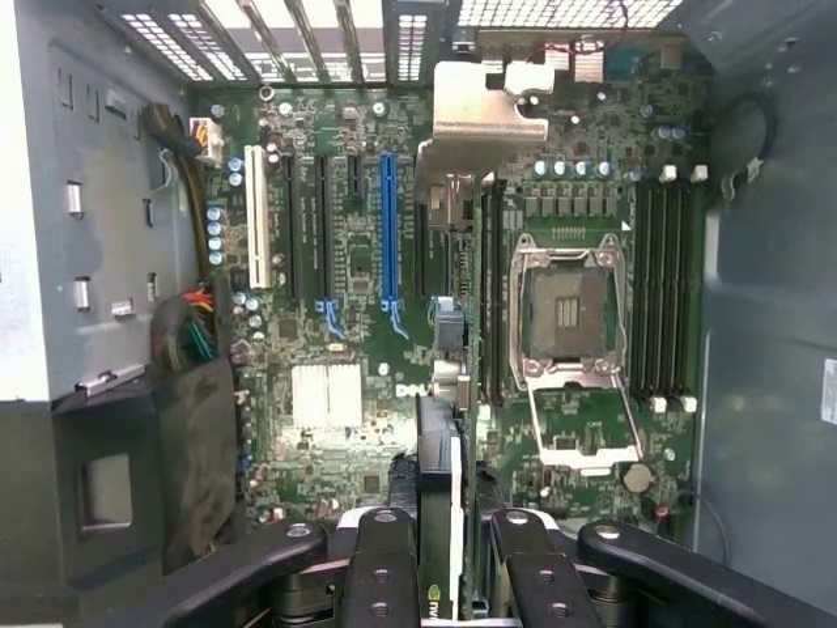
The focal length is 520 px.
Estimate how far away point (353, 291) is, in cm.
33.2
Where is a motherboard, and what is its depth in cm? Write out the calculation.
Position in the image: (570, 267)
Edge pixels: (234, 294), (699, 283)
Apparent size = sqrt((699 - 234)^2 + (294 - 283)^2) = 465 px
True size: about 30.3 cm
Distance = focal length * true size / apparent size = 520 * 30.3 / 465 = 33.9 cm
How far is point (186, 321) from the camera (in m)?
0.280
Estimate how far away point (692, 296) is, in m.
0.341
